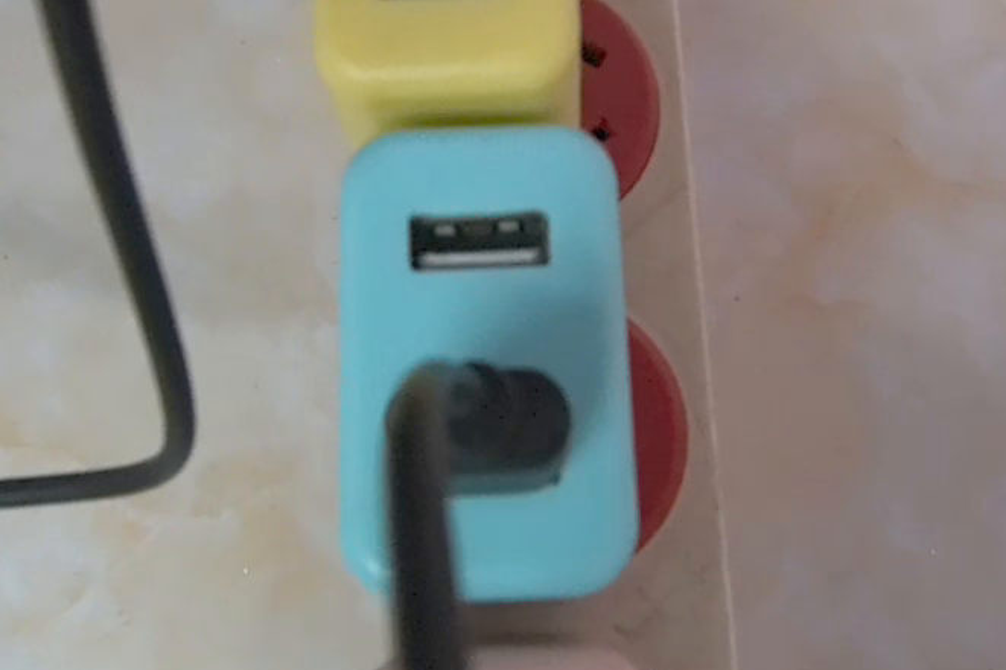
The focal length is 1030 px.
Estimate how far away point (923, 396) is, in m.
0.172
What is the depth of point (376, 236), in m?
0.093
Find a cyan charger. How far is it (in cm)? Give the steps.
Location: (481, 215)
Opposite edges: (340, 369), (625, 359)
Size in the image = sqrt((625 - 340)^2 + (369 - 359)^2) = 285 px
Physical size: about 2.5 cm
Distance = focal length * physical size / size in the image = 1030 * 2.5 / 285 = 9.0 cm
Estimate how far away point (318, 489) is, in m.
0.167
